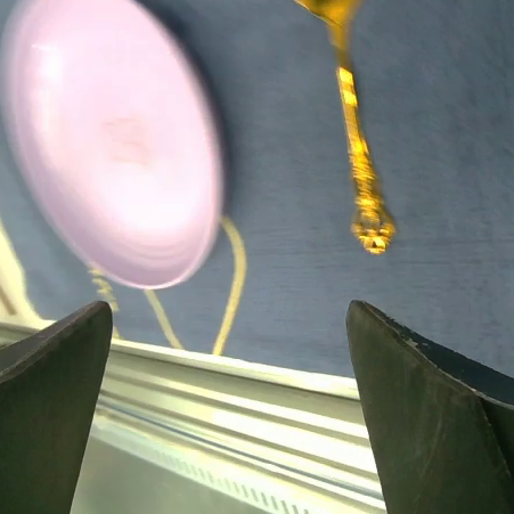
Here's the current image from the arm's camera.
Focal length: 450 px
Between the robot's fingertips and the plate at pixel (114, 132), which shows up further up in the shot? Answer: The plate at pixel (114, 132) is further up in the shot.
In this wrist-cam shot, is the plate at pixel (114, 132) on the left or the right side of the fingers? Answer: The plate at pixel (114, 132) is positioned to the gripper's left.
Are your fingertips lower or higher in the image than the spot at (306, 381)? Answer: The fingertips are higher in the image.
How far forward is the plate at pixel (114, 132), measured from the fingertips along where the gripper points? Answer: Ignoring sideways offset, the plate at pixel (114, 132) is ahead of the fingertips along the tool axis by 176 mm.
